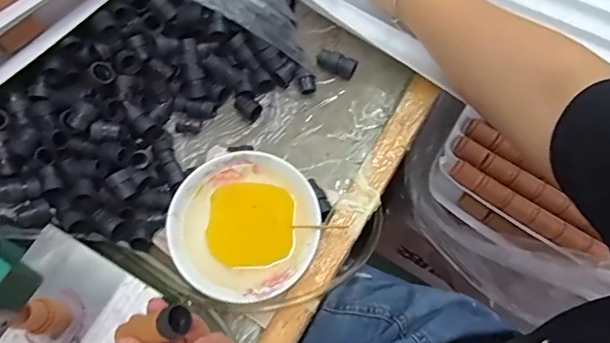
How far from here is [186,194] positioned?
0.450m

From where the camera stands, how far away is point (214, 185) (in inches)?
18.18

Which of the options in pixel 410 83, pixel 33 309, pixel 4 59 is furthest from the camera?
pixel 410 83

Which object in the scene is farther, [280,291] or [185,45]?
[185,45]

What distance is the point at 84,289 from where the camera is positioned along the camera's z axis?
444 mm

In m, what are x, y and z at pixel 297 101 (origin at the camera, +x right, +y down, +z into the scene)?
(-0.008, -0.073, 0.512)

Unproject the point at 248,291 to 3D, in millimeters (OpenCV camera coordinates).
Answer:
(-49, 104, 425)

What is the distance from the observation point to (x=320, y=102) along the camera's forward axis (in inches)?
20.17

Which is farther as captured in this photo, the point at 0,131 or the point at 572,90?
the point at 0,131

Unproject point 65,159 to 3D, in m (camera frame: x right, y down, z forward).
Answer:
(-0.213, -0.011, 0.438)

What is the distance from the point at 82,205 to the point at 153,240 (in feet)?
0.233

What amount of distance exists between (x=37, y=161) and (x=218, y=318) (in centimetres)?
20.7

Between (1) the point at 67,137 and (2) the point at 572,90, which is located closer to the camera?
(2) the point at 572,90

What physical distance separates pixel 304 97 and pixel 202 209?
158mm

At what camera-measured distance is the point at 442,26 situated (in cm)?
44.3

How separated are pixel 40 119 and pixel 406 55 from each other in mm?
346

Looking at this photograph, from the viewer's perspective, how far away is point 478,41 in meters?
0.411

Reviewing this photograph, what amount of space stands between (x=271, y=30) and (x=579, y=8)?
12.21 inches

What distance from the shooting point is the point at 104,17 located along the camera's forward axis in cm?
44.4

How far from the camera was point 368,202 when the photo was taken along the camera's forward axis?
451 millimetres

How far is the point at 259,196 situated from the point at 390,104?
0.171 m

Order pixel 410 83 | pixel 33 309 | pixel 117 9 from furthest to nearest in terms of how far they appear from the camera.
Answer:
1. pixel 410 83
2. pixel 117 9
3. pixel 33 309

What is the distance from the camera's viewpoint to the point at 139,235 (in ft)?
1.419
